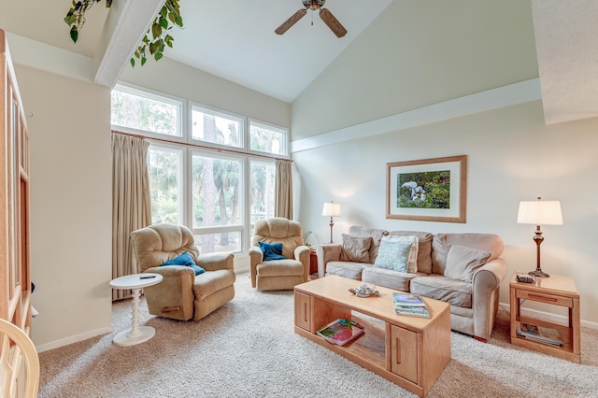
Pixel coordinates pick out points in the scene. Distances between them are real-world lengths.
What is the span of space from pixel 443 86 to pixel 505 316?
9.93 feet

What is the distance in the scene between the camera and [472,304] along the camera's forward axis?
255 cm

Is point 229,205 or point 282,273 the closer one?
point 282,273

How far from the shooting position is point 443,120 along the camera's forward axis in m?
3.73

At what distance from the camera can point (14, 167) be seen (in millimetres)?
1284

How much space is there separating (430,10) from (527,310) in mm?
4097

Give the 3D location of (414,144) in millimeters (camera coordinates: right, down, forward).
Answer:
(1756, -832, 4012)

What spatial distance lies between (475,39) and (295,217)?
417 cm

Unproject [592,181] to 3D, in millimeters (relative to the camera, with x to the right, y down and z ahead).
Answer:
(3060, -180, 2746)

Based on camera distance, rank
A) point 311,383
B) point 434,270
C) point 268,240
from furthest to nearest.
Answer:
point 268,240, point 434,270, point 311,383

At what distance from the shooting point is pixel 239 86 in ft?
16.4

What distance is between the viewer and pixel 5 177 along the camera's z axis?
1.00 metres

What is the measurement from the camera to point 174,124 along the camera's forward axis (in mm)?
4219

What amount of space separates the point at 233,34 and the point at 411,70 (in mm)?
2735

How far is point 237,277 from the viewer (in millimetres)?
4590

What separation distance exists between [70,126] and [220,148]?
236 cm

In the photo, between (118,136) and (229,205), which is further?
(229,205)

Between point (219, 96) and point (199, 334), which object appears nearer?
point (199, 334)

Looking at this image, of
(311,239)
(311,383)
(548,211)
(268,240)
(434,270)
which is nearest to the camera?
(311,383)

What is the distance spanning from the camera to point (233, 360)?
7.25 ft

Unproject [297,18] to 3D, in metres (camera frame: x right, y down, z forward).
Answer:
(-0.02, -2.11, 3.08)

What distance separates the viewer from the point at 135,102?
150 inches

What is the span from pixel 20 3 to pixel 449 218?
16.4ft
